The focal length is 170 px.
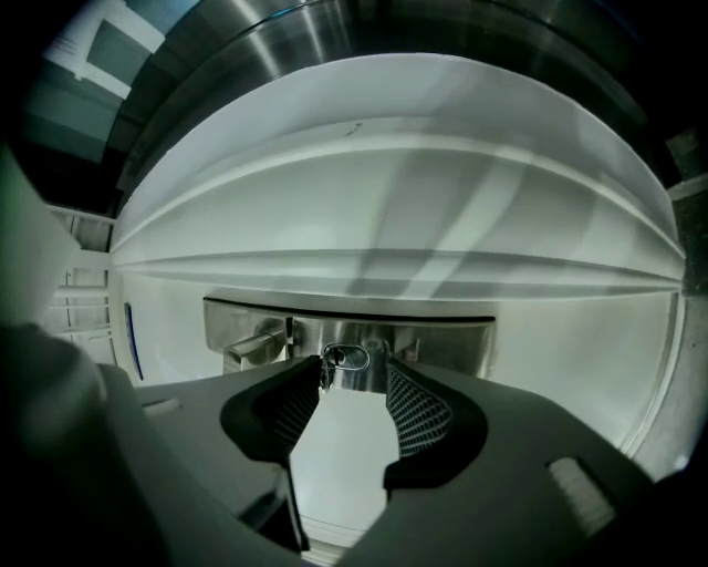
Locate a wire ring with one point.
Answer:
(351, 358)

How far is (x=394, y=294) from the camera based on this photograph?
0.349ft

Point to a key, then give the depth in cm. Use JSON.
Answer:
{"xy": [329, 364], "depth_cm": 13.5}

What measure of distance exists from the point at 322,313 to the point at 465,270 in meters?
0.11

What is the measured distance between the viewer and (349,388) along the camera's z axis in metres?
0.14

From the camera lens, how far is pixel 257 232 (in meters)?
0.12

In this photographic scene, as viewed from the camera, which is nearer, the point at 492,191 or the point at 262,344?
the point at 492,191

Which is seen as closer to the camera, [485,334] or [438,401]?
[438,401]

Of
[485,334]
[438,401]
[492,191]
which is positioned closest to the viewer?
[438,401]

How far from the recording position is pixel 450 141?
0.07 meters

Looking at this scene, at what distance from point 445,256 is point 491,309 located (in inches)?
2.78

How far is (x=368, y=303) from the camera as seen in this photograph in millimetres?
131

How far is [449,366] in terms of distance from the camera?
117 mm

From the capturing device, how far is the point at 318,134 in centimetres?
9.0

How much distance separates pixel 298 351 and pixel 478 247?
6.37 inches

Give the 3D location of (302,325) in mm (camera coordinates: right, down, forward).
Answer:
(-45, 39, 140)

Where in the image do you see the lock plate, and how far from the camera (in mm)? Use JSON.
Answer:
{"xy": [443, 344], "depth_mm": 118}

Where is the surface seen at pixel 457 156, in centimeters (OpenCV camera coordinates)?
(6.1, -7.3, 7.6)

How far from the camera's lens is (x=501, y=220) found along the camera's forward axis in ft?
0.25

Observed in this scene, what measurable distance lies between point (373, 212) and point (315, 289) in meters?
0.07
